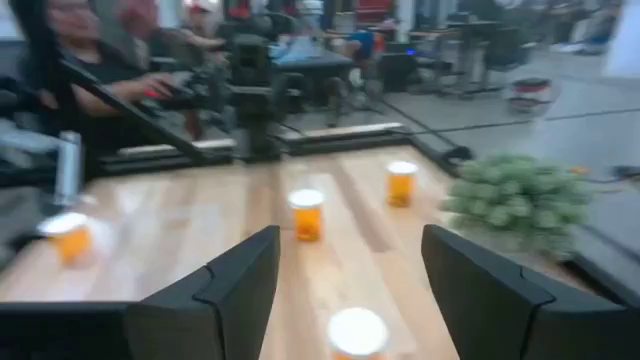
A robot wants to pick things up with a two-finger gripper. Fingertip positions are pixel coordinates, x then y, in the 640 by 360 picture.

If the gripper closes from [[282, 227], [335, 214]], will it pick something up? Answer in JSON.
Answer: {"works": true}

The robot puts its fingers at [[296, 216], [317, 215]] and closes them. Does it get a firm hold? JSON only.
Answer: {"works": false, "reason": "too_narrow"}

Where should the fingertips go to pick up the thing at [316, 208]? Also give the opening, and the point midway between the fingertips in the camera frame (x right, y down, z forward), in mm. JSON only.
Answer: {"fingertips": [[284, 217], [329, 214]], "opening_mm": 65, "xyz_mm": [-21, 47, 470]}

